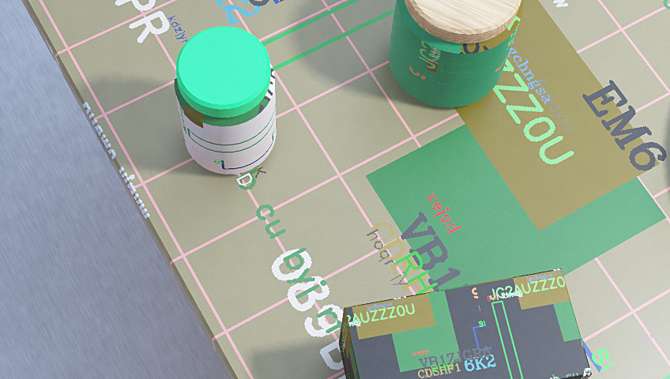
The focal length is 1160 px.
- The spot at pixel (178, 1) is how far from the camera?
a: 813 mm b: 1454 mm
- a
- Range to the jar located at (226, 99)?
a: 336 mm b: 676 mm
- b
- what is distance of the spot at pixel (661, 289) to the camera
a: 1155 mm b: 741 mm
- b
- What is the Euclidean distance between the jar located at (226, 99) and the spot at pixel (533, 182)?
a: 221 mm b: 457 mm c: 318 mm
- a
- How far does the spot at pixel (266, 84) lie from the point of view of this shot?
a: 1248 mm b: 684 mm
- b
